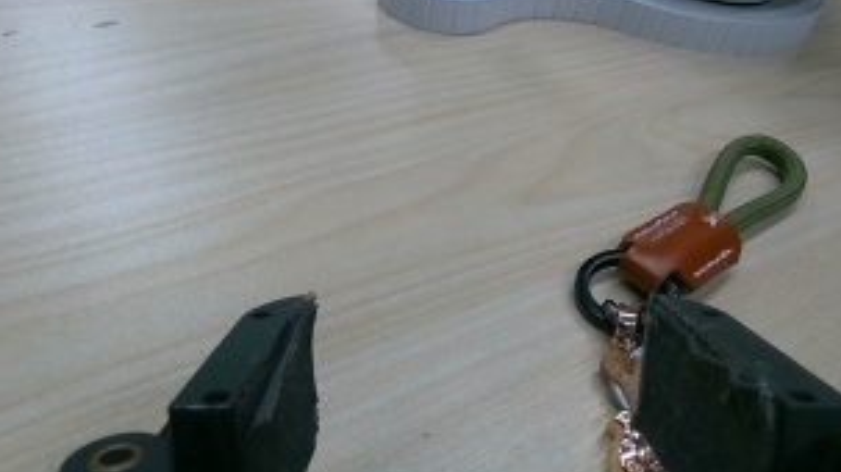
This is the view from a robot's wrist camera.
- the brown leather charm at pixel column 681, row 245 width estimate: 2.3cm
